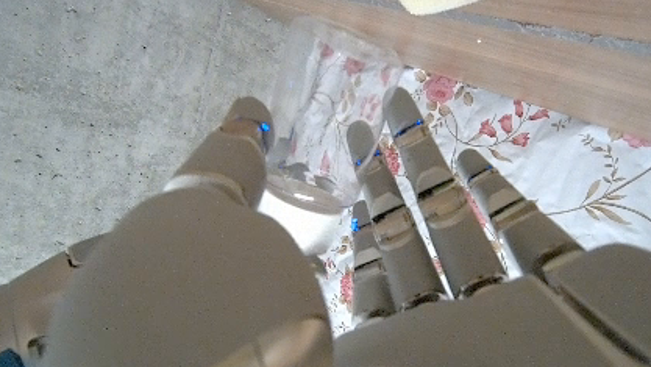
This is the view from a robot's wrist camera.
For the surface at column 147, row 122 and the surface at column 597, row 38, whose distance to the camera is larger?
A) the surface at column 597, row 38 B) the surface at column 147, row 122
B
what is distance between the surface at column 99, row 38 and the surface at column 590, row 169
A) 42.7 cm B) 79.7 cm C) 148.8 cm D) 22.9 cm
B
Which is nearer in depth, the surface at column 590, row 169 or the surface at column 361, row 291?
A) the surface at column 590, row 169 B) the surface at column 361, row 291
B
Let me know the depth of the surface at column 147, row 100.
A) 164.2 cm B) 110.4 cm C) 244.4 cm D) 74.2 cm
D
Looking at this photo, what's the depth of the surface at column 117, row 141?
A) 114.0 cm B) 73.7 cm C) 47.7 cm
B
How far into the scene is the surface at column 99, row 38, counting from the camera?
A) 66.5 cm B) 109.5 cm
A
